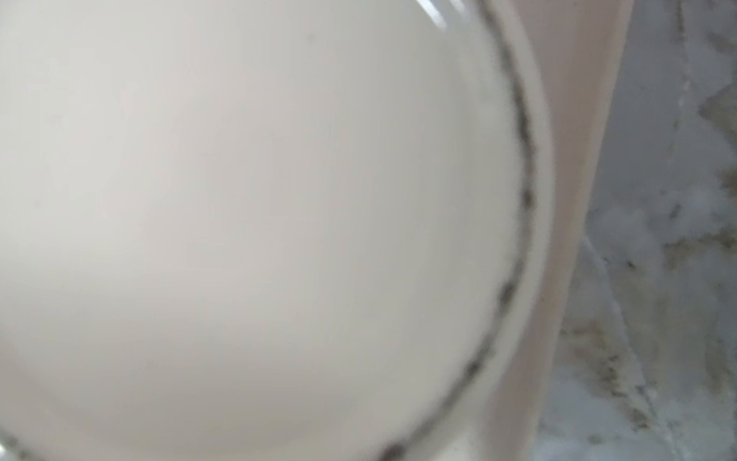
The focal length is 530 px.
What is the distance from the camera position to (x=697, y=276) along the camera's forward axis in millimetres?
175

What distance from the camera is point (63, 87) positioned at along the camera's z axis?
5.0 centimetres

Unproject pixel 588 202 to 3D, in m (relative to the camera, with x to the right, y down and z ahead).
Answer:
(0.054, -0.008, 0.164)

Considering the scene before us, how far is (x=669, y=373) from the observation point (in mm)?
175

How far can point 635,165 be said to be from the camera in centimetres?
16.8

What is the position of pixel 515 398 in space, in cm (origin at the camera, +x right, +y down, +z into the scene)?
(3.4, 3.9, 16.1)

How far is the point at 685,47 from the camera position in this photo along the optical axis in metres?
0.169

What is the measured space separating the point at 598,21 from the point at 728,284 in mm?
74

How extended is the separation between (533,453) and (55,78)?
0.499 feet

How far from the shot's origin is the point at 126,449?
51mm

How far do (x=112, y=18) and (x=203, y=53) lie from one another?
0.035 feet

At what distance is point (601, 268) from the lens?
0.547 ft

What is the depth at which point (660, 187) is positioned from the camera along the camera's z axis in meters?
0.170

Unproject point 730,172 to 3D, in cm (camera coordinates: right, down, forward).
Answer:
(9.1, -1.6, 17.6)

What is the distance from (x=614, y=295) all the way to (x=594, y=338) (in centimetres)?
1.2

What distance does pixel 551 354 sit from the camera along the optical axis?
163 mm

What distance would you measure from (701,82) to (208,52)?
0.514 ft
